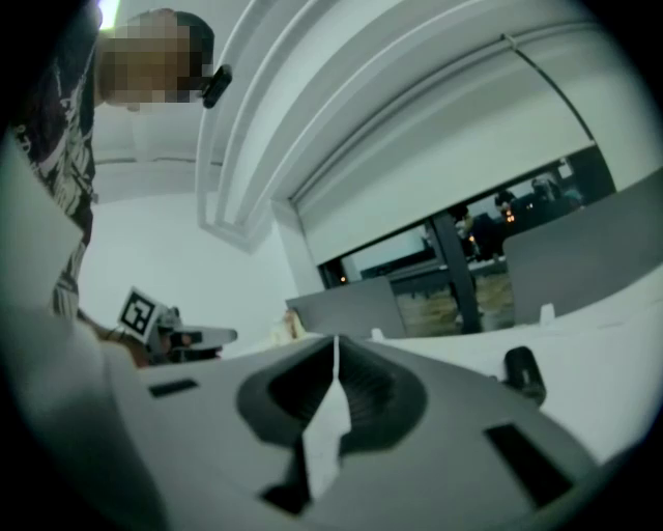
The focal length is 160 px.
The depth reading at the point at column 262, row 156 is 919 mm.
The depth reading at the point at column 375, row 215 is 792 mm.
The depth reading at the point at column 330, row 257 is 1084 mm.
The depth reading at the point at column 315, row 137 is 713 mm.
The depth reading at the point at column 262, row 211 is 1298 mm.
